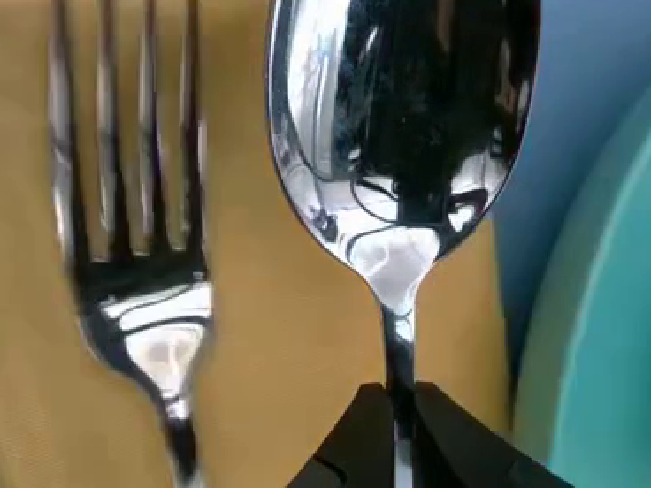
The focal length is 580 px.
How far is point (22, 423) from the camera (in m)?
0.099
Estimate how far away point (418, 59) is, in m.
0.088
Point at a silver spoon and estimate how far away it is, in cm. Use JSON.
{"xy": [402, 55], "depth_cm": 8.8}
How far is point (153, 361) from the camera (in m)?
0.110
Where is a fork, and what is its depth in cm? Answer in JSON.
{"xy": [144, 294], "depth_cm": 10.7}
